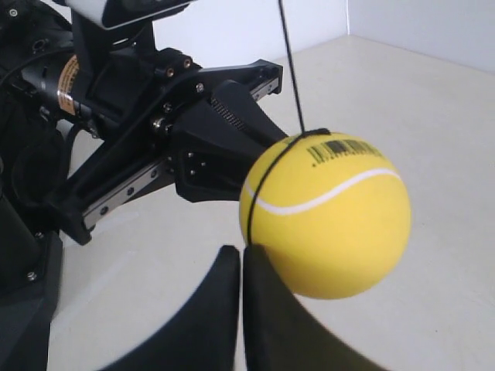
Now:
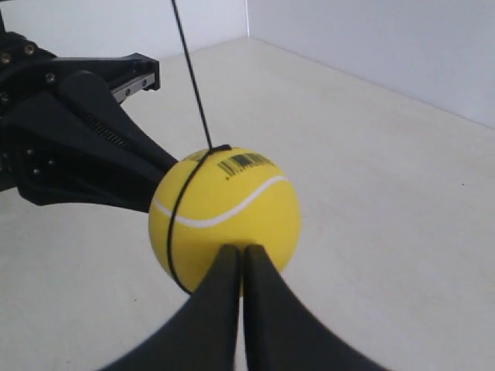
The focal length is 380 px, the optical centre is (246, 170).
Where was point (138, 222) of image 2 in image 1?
hidden
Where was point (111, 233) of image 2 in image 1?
[227, 229]
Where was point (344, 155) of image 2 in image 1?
[470, 155]
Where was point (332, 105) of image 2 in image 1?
[452, 100]
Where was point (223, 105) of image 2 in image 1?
[329, 104]
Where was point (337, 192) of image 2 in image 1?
[464, 195]
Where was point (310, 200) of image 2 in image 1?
[432, 203]
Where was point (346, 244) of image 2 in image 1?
[478, 253]
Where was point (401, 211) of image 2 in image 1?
out of view
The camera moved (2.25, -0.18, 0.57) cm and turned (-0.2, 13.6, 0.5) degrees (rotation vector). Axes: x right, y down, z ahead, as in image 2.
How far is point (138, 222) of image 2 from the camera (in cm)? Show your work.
In image 1: hidden, so can't triangulate
Depth ≈ 42.5 cm
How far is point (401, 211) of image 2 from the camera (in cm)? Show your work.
In image 1: out of view, so can't triangulate
Depth ≈ 41.0 cm
